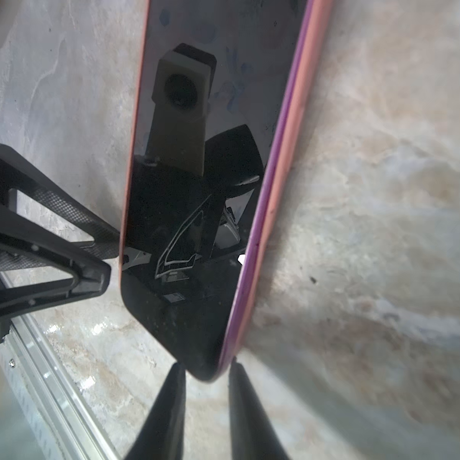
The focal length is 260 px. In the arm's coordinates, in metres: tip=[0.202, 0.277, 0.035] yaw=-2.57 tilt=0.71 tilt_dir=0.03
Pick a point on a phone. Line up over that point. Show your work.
Phone: at (230, 55)
Going straight down, the gripper lands at: (214, 367)
Offset right in the image: about 0.005 m
Offset up in the image: about 0.106 m
Image right, in the arm's axes = (cos(yaw), sin(yaw)) = (cos(-2.57), sin(-2.57)) = (-0.841, -0.541)
Image up, in the arm's axes = (-sin(yaw), cos(yaw)) = (0.541, -0.841)
Move = offset right * image right + offset up * image up = 0.005 * (-0.841, -0.541) + 0.106 * (0.541, -0.841) = (0.053, -0.092) m
New position = tip + move = (0.202, 0.277) + (0.053, -0.092) = (0.255, 0.185) m
Distance to move = sqrt(0.053^2 + (-0.092)^2) = 0.106 m
Lined up already (within 0.02 m)? 0.106 >= 0.02, so no
